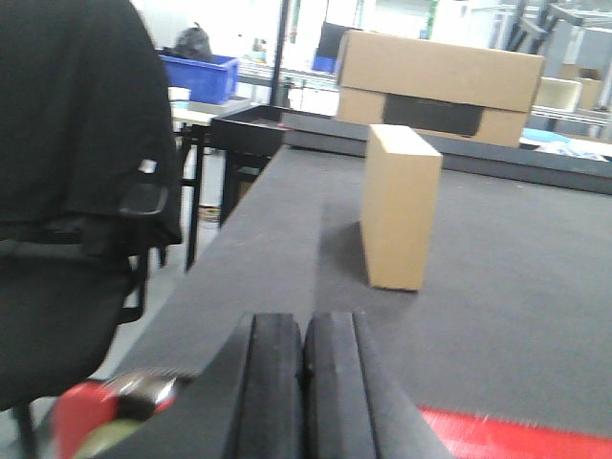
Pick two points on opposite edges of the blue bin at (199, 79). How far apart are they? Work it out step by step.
Actual size ≈ 15.1 cm
Opposite edges: (199, 61), (199, 101)
Size in pixels = 101 - 61 = 40 px
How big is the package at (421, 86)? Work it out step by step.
Actual size ≈ 47.4 cm
Opposite edges: (340, 75), (532, 102)
Size in pixels = √((532 - 340)² + (102 - 75)²) = 194 px
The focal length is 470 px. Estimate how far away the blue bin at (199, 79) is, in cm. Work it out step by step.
Distance from the camera = focal length · actual size / size in pixels = 470 · 15.1 / 40 = 177.4 cm
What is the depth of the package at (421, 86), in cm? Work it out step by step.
Distance from the camera = focal length · actual size / size in pixels = 470 · 47.4 / 194 = 114.8 cm
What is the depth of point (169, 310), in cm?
43.6
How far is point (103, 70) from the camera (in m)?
1.10
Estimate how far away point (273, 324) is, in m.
0.10
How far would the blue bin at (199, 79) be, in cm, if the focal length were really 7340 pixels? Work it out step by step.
Distance from the camera = focal length · actual size / size in pixels = 7340 · 15.1 / 40 = 2770.8 cm
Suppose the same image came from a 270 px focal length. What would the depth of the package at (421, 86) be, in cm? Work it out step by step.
Distance from the camera = focal length · actual size / size in pixels = 270 · 47.4 / 194 = 66.0 cm
